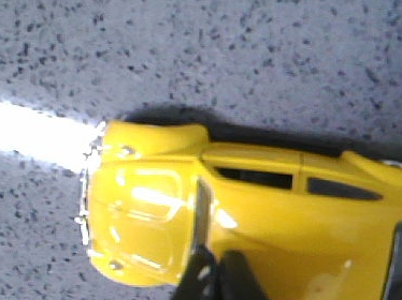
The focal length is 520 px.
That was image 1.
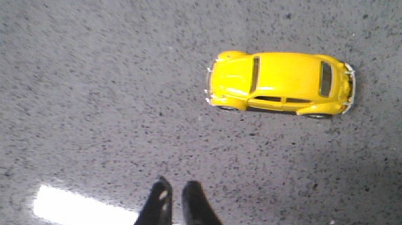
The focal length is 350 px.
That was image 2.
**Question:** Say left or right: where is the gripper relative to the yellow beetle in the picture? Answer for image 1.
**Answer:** Left.

